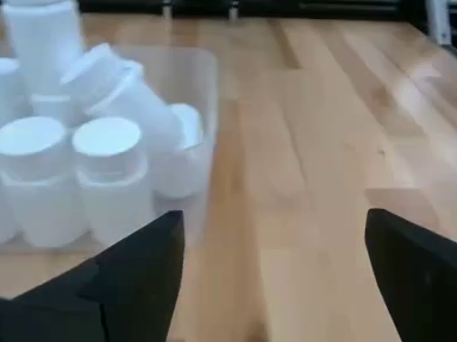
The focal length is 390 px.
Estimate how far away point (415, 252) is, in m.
0.079
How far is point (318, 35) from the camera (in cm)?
59.6
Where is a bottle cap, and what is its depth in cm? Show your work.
Position in the image: (111, 156)
Edge pixels: (77, 154), (140, 142)
Apparent size = √((140 − 77)² + (154 − 142)²) = 64 px
Physical size ≈ 3.2 cm
Depth = focal length × physical size ÷ apparent size = 390 × 3.2 ÷ 64 = 19.5 cm
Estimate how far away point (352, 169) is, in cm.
31.6
